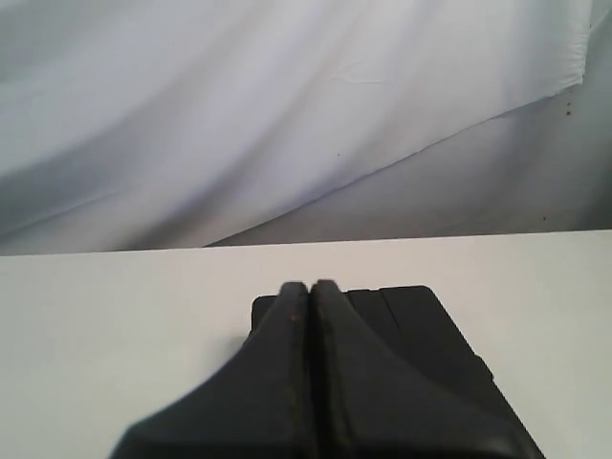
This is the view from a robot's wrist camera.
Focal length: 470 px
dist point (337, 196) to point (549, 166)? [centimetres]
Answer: 51.9 cm
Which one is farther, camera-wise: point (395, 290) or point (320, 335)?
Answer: point (395, 290)
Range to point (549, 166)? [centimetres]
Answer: 113.8 cm
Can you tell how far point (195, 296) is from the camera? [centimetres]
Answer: 64.3 cm
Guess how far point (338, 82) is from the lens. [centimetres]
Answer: 97.8 cm
